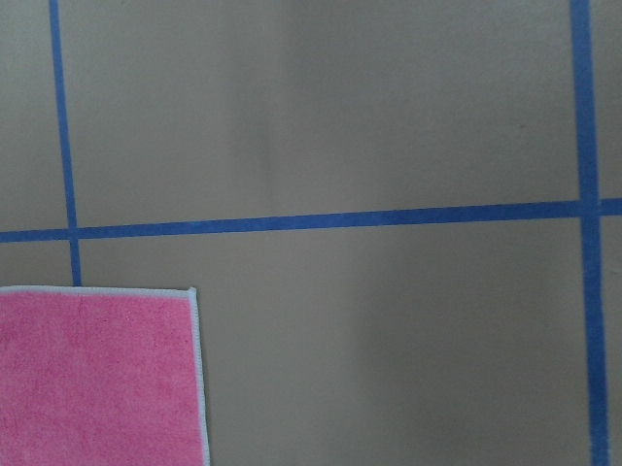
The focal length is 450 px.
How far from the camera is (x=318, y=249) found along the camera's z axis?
0.318m

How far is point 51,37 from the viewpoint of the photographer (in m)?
0.392

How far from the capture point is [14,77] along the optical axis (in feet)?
1.342

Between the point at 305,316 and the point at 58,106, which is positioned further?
the point at 58,106

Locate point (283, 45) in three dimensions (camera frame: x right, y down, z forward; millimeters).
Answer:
(-20, -134, 321)

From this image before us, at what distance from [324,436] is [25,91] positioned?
393 mm

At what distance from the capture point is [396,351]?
30.3 cm

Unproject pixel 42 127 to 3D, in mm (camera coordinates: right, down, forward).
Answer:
(-241, -93, 400)

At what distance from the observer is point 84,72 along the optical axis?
38.2 centimetres

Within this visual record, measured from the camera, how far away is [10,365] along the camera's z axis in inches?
16.75

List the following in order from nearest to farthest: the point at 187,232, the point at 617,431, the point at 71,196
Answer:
the point at 617,431, the point at 187,232, the point at 71,196

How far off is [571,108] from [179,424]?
1.182ft

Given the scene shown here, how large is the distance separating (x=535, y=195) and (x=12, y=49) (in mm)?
456

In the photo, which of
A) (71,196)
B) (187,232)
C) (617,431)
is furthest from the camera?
(71,196)

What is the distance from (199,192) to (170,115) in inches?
2.64

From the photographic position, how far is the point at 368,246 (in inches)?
12.06

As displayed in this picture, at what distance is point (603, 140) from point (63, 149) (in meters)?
0.409

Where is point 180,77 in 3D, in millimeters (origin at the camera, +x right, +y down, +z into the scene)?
(-102, -121, 350)

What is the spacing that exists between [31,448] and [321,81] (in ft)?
1.397

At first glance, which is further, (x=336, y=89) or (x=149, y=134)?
(x=149, y=134)

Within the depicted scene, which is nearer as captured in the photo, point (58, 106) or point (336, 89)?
point (336, 89)

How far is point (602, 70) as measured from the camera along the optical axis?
10.11 inches

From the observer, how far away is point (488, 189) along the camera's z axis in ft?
0.917
